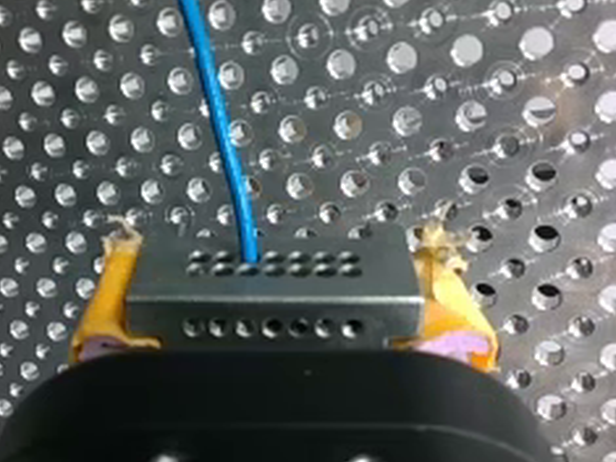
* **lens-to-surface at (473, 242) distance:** 26 cm
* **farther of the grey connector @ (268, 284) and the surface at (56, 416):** the grey connector @ (268, 284)
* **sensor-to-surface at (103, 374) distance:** 8 cm
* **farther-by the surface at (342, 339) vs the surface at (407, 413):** 4 cm
